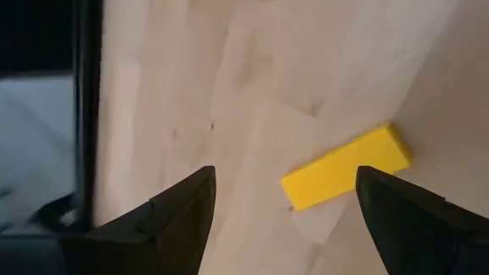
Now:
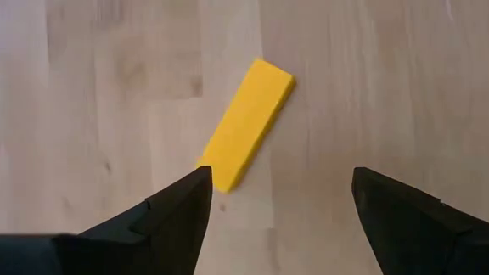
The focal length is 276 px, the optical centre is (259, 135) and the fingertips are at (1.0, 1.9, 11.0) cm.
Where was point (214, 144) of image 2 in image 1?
[302, 175]
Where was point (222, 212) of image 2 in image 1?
[290, 212]
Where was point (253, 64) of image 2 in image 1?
[375, 130]
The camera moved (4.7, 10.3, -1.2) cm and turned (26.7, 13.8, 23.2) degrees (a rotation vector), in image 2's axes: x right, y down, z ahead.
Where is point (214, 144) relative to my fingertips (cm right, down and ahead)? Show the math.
Same point in image 1: (302, 175)
Lens distortion: small
Without the rotation = (302, 175) rotated by (-26.7, -13.8, -23.2) degrees = (281, 311)
Parallax in y = 311 - 144 = 167 px
Pixels from centre = 311 - 135 = 176 px
Depth = (focal length * move down - pixels from centre * move ahead) / parallax = (276 * 10.3 - 176 * (-1.2)) / 167 = (2842.8 - (-211.2)) / 167 = 3054 / 167 = 18.3 cm
Right of the camera = (x - centre x) * depth / focal length = (214 - 259) * 18.3 / 276 = -3.0 cm
Down from the camera = (y - centre y) * depth / focal length = (144 - 135) * 18.3 / 276 = 0.6 cm
From the fingertips = (right, down, depth) - fingertips = (-3.0, 0.6, 18.3) - (1.0, 1.9, 11.0) = (-4.0, -1.3, 7.3) cm
Would closing now pinch that exact spot? no
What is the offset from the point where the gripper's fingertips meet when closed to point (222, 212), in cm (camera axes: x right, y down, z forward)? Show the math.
Same point in image 1: (290, 212)
Lens distortion: small
Without the rotation = (290, 212) rotated by (-26.7, -13.8, -23.2) degrees = (289, 368)
Parallax in y = 368 - 212 = 156 px
Pixels from centre = 368 - 135 = 233 px
Depth = (focal length * move down - pixels from centre * move ahead) / parallax = (276 * 10.3 - 233 * (-1.2)) / 156 = (2842.8 - (-279.6)) / 156 = 3122.4 / 156 = 20.0 cm
Right of the camera = (x - centre x) * depth / focal length = (222 - 259) * 20.0 / 276 = -2.7 cm
Down from the camera = (y - centre y) * depth / focal length = (212 - 135) * 20.0 / 276 = 5.6 cm
From the fingertips = (right, down, depth) - fingertips = (-2.7, 5.6, 20.0) - (1.0, 1.9, 11.0) = (-3.7, 3.7, 9.0) cm
Would closing now pinch that exact spot? no
